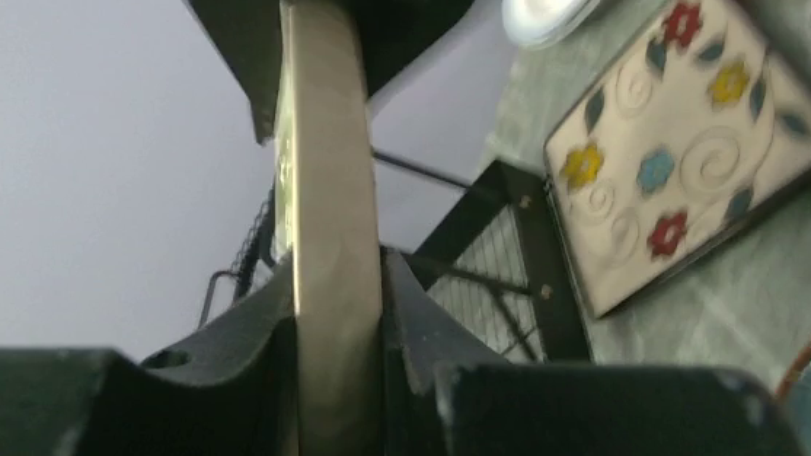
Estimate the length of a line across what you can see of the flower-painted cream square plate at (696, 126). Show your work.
Real size ≈ 20.7 cm
Edges: (564, 236), (776, 54)
Size in the image = √((776 − 564)² + (236 − 54)²) = 279 px
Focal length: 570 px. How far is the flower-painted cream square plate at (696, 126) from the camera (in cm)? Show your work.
Depth = focal length × real size / size in the image = 570 × 20.7 / 279 = 42.3 cm
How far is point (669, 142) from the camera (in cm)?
43.2
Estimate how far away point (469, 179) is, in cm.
74.3
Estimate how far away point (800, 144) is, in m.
0.331
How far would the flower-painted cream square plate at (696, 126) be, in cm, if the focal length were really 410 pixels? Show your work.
Depth = focal length × real size / size in the image = 410 × 20.7 / 279 = 30.4 cm
